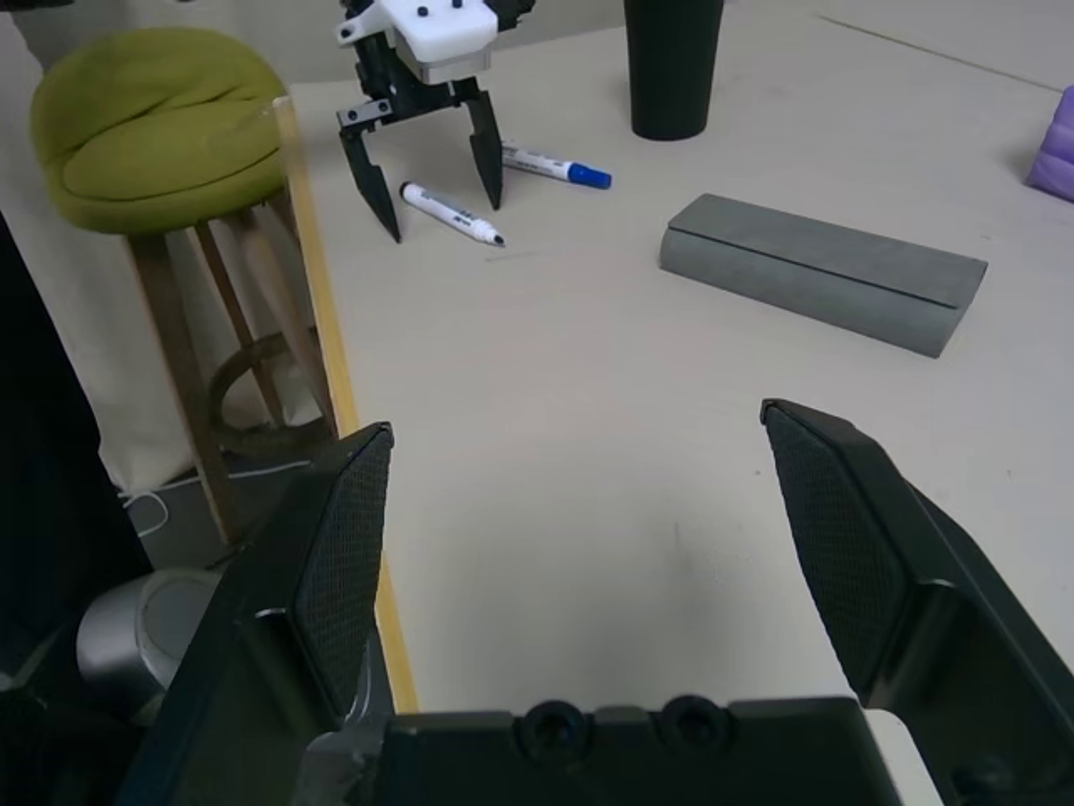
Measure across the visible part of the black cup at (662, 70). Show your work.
True size ≈ 6.4 cm
Opposite edges: (630, 70), (714, 70)
Size in the image = 714 - 630 = 84 px
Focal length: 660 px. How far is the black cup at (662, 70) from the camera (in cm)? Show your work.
Depth = focal length · true size / size in the image = 660 · 6.4 / 84 = 50.3 cm
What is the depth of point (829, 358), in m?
0.323
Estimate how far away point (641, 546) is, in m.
0.254
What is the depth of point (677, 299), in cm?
37.1
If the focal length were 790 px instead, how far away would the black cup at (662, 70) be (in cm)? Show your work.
Depth = focal length · true size / size in the image = 790 · 6.4 / 84 = 60.2 cm
